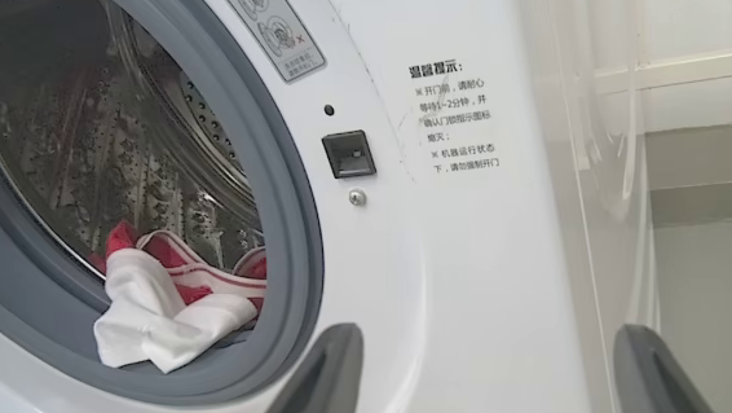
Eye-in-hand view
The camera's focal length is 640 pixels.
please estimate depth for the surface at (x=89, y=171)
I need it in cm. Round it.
About 67cm.
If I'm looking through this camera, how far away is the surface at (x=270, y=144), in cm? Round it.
About 31cm.
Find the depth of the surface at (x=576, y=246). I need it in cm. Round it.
About 28cm.
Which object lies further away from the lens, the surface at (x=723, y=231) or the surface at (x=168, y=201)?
The surface at (x=723, y=231).
